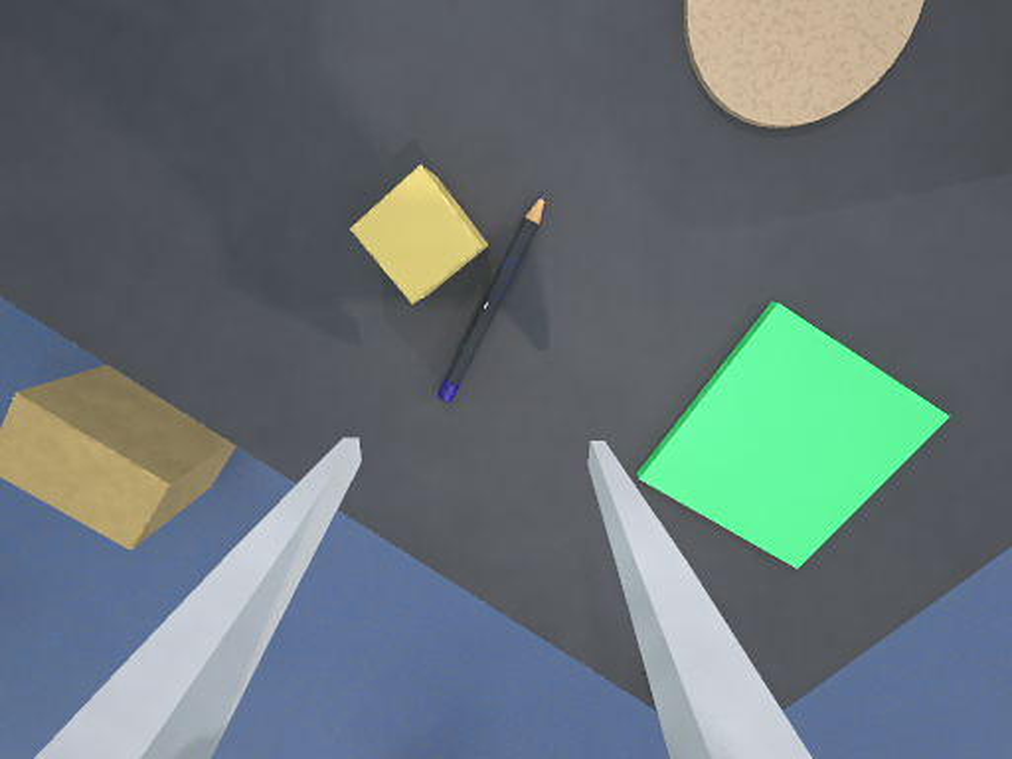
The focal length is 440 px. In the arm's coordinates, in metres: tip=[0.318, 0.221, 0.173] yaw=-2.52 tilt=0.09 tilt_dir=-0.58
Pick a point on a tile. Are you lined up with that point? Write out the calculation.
Tile: pixel (789, 437)
Spot straight below the gripper: (489, 384)
Error right in the image ≈ 0.154 m
Error up in the image ≈ -0.023 m
Image right, in the arm's axes = (cos(yaw), sin(yaw)) = (cos(-2.52), sin(-2.52)) = (-0.813, -0.582)
Image up, in the arm's axes = (-sin(yaw), cos(yaw)) = (0.582, -0.813)
Move = error right × image right + error up × image up = 0.154 × (-0.813, -0.582) + (-0.023) × (0.582, -0.813) = (-0.139, -0.071) m
Target = tip + move = (0.318, 0.221) + (-0.139, -0.071) = (0.179, 0.150) m
Distance to move = √((-0.139)² + (-0.071)²) = 0.156 m
Lined up (within 0.02 m)? 0.156 ≥ 0.02, so no
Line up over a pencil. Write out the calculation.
Pencil: pixel (493, 301)
Spot straight below the gripper: (489, 384)
Error right in the image ≈ 0.002 m
Error up in the image ≈ 0.044 m
Image right, in the arm's axes = (cos(yaw), sin(yaw)) = (cos(-2.52), sin(-2.52)) = (-0.813, -0.582)
Image up, in the arm's axes = (-sin(yaw), cos(yaw)) = (0.582, -0.813)
Move = error right × image right + error up × image up = 0.002 × (-0.813, -0.582) + 0.044 × (0.582, -0.813) = (0.024, -0.037) m
Target = tip + move = (0.318, 0.221) + (0.024, -0.037) = (0.342, 0.184) m
Distance to move = √(0.024² + (-0.037)²) = 0.044 m
Already lined up (within 0.02 m)? 0.044 ≥ 0.02, so no
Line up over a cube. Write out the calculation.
Cube: pixel (420, 234)
Spot straight below the gripper: (489, 384)
Error right in the image ≈ -0.024 m
Error up in the image ≈ 0.073 m
Image right, in the arm's axes = (cos(yaw), sin(yaw)) = (cos(-2.52), sin(-2.52)) = (-0.813, -0.582)
Image up, in the arm's axes = (-sin(yaw), cos(yaw)) = (0.582, -0.813)
Move = error right × image right + error up × image up = -0.024 × (-0.813, -0.582) + 0.073 × (0.582, -0.813) = (0.062, -0.045) m
Target = tip + move = (0.318, 0.221) + (0.062, -0.045) = (0.380, 0.176) m
Distance to move = √(0.062² + (-0.045)²) = 0.077 m
Already lined up (within 0.02 m)? 0.077 ≥ 0.02, so no
